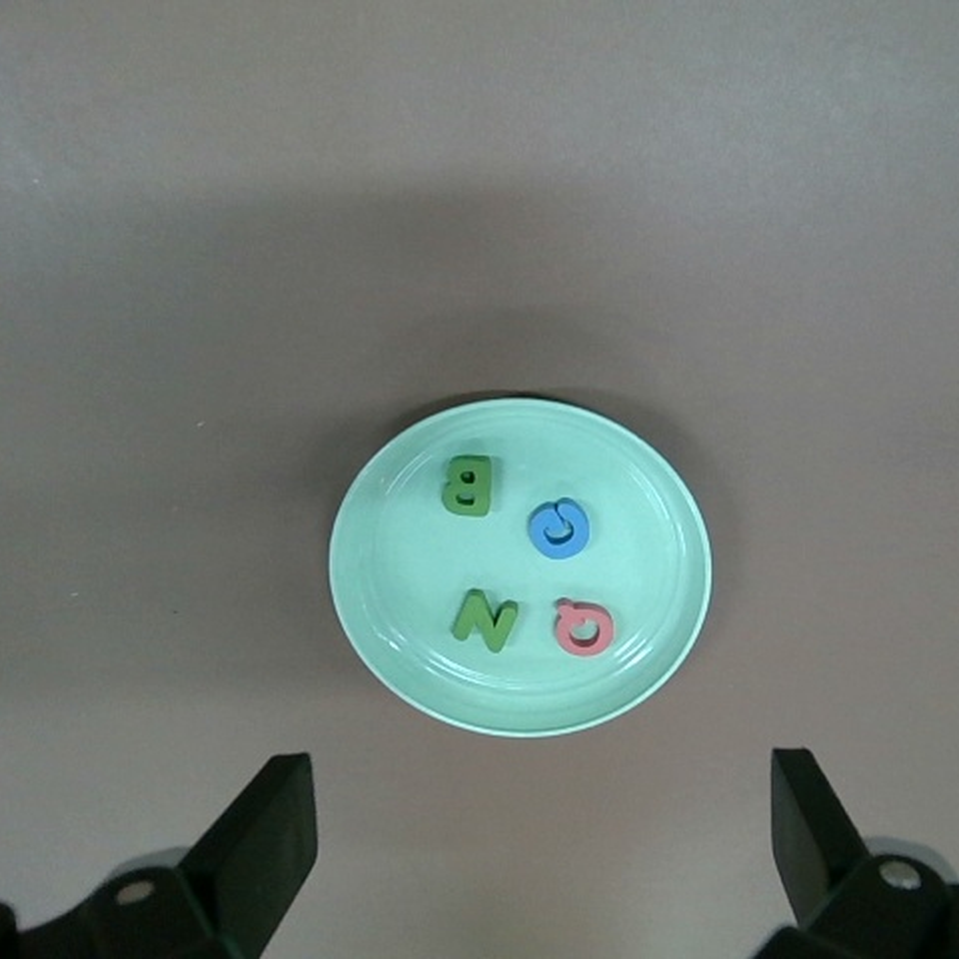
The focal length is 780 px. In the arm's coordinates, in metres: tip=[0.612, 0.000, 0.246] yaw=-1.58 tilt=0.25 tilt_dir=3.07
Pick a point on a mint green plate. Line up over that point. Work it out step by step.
Mint green plate: pixel (390, 600)
Going straight down, the gripper lands at: (573, 430)
Gap right in the picture ≈ -0.102 m
Gap up in the picture ≈ -0.097 m
Picture right, in the arm's axes = (cos(yaw), sin(yaw)) = (cos(-1.58), sin(-1.58)) = (-0.009, -1.000)
Picture up, in the arm's axes = (-sin(yaw), cos(yaw)) = (1.000, -0.009)
Move = gap right * picture right + gap up * picture up = -0.102 * (-0.009, -1.000) + (-0.097) * (1.000, -0.009) = (-0.096, 0.103) m
Target = tip + move = (0.612, 0.000) + (-0.096, 0.103) = (0.516, 0.103) m
Length of the move = sqrt((-0.096)^2 + 0.103^2) = 0.141 m
Lined up already (within 0.02 m)? 0.141 >= 0.02, so no
